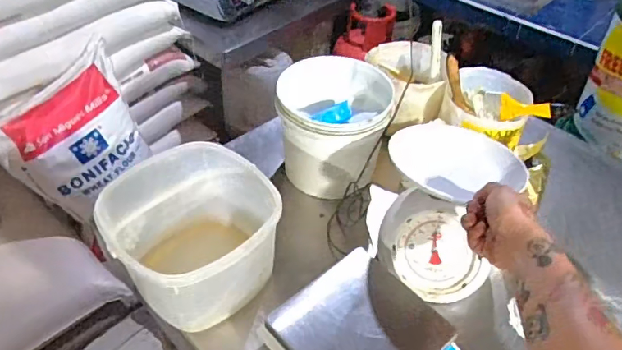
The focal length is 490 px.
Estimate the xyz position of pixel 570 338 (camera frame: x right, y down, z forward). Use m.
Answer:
(0.215, 0.136, 0.408)

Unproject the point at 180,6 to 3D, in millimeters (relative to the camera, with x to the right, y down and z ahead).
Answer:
(-428, -552, 1618)

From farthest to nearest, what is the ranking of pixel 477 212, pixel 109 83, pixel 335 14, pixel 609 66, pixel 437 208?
pixel 335 14 > pixel 109 83 > pixel 609 66 > pixel 437 208 > pixel 477 212

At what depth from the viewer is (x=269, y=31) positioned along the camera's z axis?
1888 millimetres

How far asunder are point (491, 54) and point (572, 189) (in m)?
1.087

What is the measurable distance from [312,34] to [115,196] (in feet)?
5.037

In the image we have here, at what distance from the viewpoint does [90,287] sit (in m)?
1.422

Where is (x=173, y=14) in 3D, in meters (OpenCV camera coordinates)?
(-0.449, -0.524, 1.607)

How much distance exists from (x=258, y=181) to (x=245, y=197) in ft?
0.163

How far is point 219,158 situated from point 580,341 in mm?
515

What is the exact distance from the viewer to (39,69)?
4.569ft

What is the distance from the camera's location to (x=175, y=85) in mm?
1800

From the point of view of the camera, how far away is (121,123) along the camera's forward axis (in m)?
1.518

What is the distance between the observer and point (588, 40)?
1.547 m

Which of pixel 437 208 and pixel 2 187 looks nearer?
pixel 437 208

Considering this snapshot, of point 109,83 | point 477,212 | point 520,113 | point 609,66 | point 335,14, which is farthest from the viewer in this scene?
point 335,14

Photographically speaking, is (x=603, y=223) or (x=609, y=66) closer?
(x=603, y=223)

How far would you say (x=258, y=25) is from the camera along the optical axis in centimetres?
186.9

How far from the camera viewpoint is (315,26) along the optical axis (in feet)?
6.709

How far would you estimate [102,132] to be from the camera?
4.791 ft

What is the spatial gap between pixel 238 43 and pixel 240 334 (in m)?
1.329

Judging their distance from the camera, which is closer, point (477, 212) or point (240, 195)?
point (477, 212)

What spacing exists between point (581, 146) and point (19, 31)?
1.399 m
